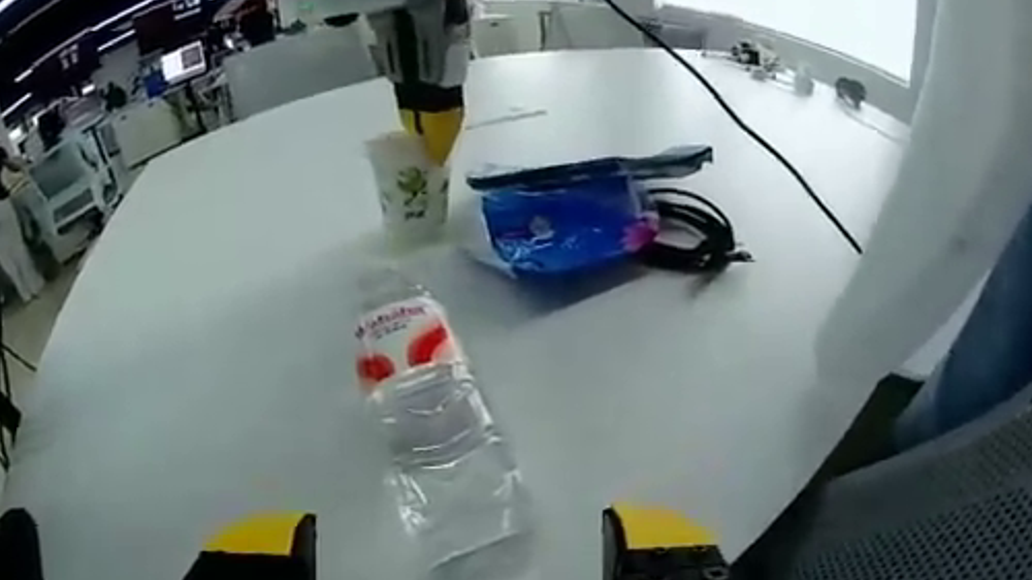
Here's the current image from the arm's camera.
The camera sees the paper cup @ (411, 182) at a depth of 0.321 meters.
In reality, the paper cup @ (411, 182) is 0.057 meters wide.
